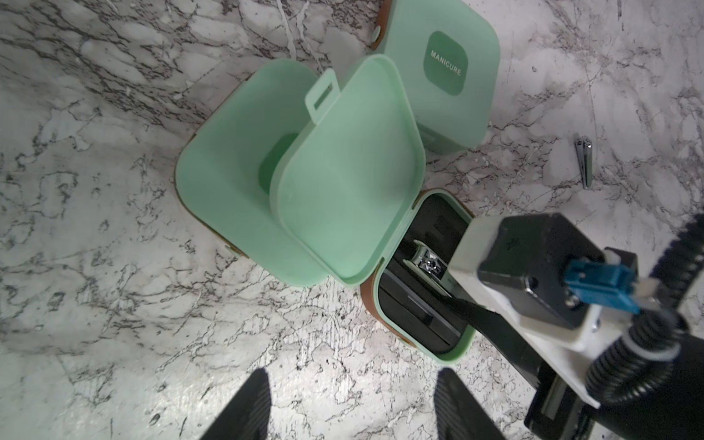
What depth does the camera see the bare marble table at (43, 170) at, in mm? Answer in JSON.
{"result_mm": 148}
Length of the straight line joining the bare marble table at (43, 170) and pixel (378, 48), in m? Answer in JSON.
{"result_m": 0.207}
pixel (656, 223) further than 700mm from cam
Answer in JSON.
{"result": false}
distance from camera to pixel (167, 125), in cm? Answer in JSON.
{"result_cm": 17.2}
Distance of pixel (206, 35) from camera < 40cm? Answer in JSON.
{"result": true}
